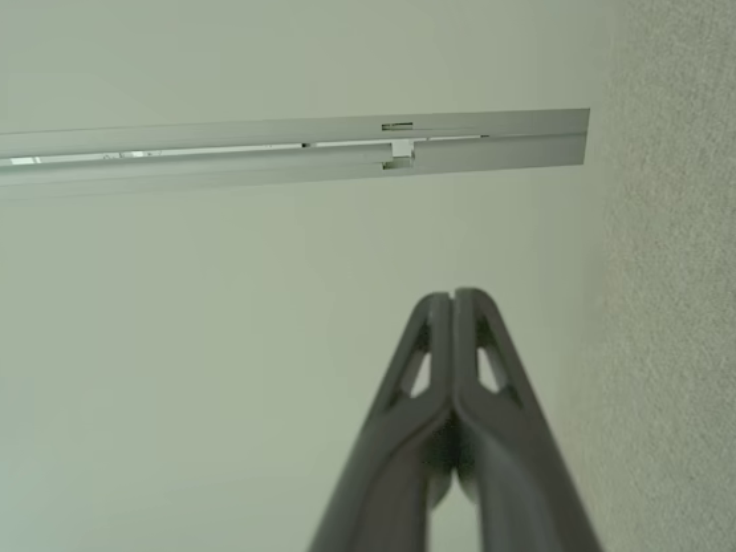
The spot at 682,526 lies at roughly 29.0cm from the camera.
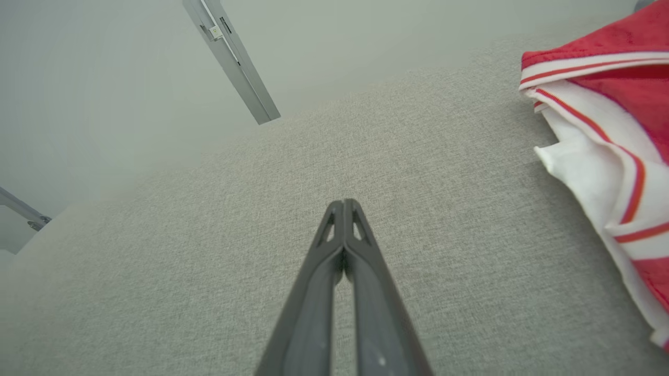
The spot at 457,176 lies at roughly 19.1cm from the camera.
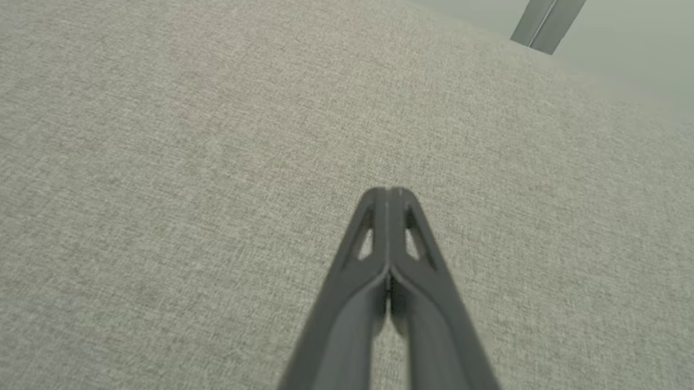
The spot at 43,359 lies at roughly 14.2cm from the camera.
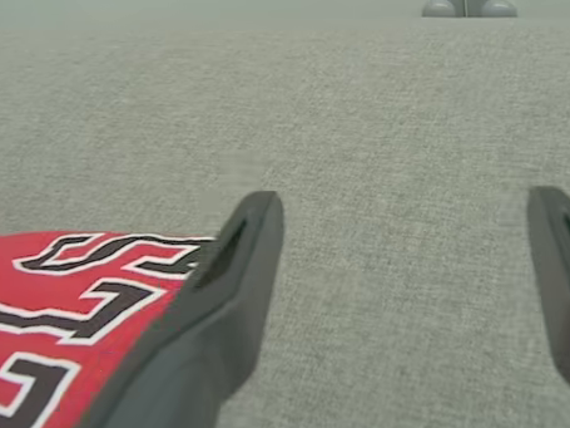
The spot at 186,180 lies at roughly 27.2cm from the camera.
